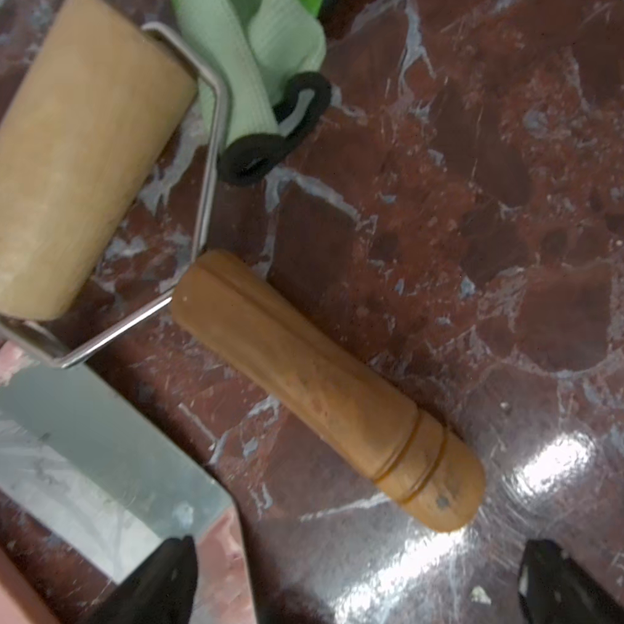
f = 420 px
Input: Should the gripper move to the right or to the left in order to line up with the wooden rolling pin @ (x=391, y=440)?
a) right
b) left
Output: a) right
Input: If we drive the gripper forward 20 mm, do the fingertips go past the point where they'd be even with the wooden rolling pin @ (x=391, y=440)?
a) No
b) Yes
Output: a) No
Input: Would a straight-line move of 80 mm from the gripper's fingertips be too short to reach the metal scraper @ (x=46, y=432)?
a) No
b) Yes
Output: b) Yes
